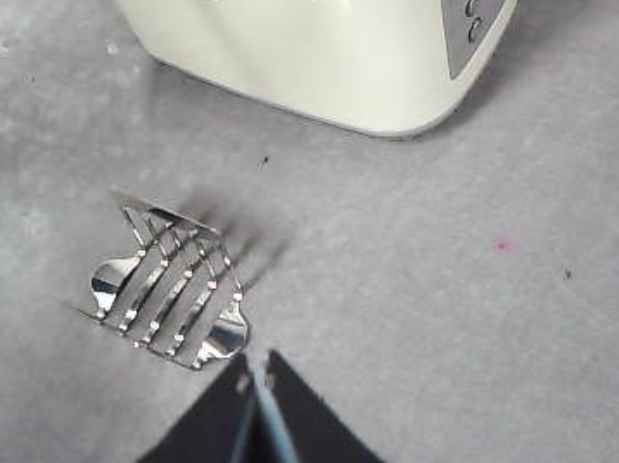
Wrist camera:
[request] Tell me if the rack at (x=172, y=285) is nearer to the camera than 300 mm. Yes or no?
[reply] no
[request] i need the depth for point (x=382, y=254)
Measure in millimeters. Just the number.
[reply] 450
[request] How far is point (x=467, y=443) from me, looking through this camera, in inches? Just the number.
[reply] 16
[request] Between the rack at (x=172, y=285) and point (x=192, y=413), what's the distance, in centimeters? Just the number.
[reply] 38
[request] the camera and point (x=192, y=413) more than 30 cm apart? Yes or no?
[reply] no
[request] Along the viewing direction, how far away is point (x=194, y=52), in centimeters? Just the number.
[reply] 49
